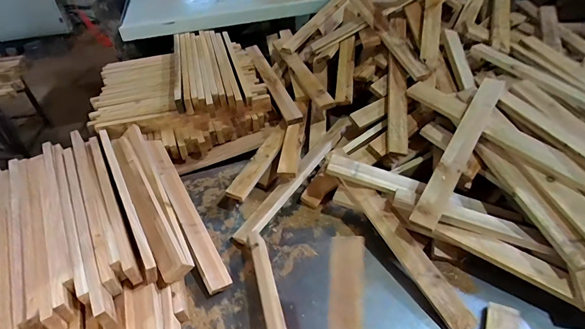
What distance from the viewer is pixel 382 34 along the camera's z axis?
1108mm

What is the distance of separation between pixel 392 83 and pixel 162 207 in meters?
0.742

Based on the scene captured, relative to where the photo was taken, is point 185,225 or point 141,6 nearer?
point 185,225

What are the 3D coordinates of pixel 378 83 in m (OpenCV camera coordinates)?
(0.263, -0.246, 1.049)

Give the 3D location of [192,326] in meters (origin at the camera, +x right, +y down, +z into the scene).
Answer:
(-0.198, 0.323, 0.686)

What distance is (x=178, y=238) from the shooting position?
0.728 metres

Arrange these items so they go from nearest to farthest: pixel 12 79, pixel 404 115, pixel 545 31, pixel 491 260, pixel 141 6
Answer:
1. pixel 491 260
2. pixel 404 115
3. pixel 545 31
4. pixel 141 6
5. pixel 12 79

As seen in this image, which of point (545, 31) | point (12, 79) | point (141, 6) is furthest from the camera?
point (12, 79)

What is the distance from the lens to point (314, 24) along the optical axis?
141.8cm

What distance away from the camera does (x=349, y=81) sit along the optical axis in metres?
1.114

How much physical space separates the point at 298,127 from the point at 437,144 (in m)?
0.393

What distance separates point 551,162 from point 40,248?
3.475 ft

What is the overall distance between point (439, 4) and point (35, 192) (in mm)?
1300

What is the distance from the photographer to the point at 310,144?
3.555 ft

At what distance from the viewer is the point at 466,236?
28.68 inches

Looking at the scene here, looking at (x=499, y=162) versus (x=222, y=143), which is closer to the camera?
(x=499, y=162)

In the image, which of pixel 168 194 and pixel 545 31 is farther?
pixel 545 31

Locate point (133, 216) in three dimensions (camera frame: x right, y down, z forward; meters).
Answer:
(-0.342, 0.113, 0.742)

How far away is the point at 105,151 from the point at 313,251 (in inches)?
23.71

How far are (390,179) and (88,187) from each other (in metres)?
0.708

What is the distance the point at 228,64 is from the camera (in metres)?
1.164

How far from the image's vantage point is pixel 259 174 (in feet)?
3.089

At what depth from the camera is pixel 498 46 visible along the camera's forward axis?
109.7 centimetres
